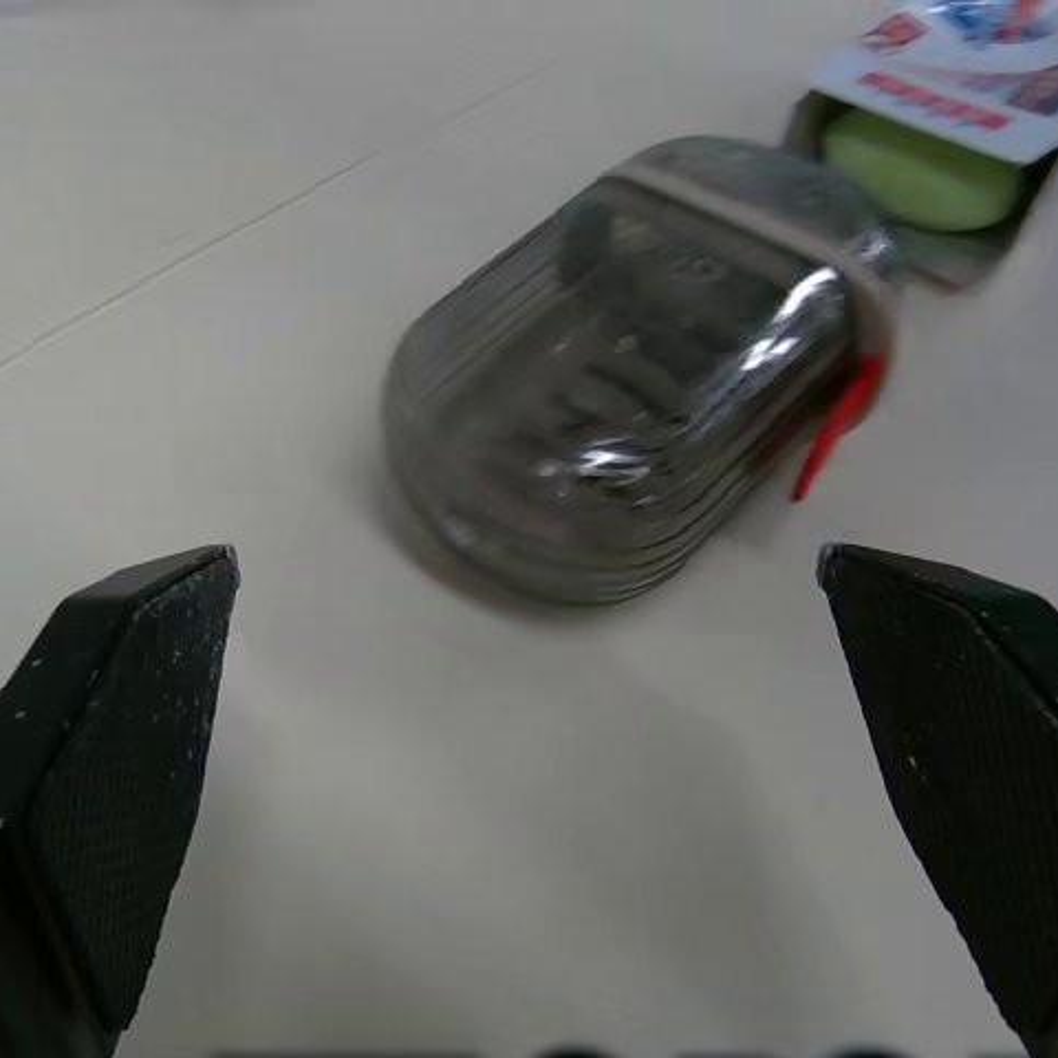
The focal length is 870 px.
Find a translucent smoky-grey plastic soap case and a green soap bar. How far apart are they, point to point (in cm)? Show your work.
Translucent smoky-grey plastic soap case: pixel (591, 402), depth ≈ 14.0 cm
Green soap bar: pixel (933, 186), depth ≈ 21.6 cm
Gap across the image ≈ 11.8 cm
Depth gap = 21.6 - 14.0 = 7.6 cm
Distance = √(gap across the image² + depth gap²) = √(11.8² + 7.6²) = 14.0 cm
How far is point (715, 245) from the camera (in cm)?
15.9
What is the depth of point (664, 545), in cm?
14.3
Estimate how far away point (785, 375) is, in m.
0.148
